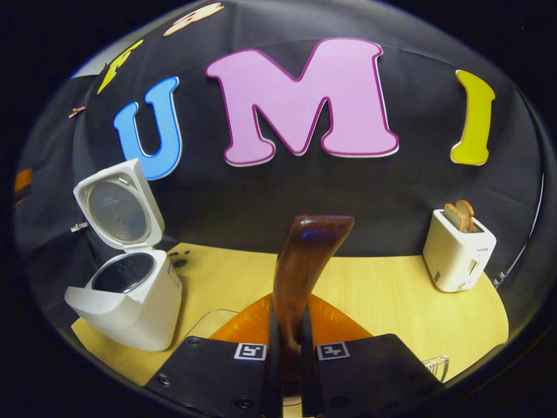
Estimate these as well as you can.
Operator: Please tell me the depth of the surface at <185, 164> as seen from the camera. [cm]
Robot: ~42.2 centimeters
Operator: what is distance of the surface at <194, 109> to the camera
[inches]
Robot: ~13.1 inches
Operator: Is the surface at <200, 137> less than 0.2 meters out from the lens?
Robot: No
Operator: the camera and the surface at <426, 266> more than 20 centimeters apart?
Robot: Yes
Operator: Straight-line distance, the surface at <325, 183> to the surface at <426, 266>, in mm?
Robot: ~391 millimeters
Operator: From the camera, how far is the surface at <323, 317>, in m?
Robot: ~0.092 meters
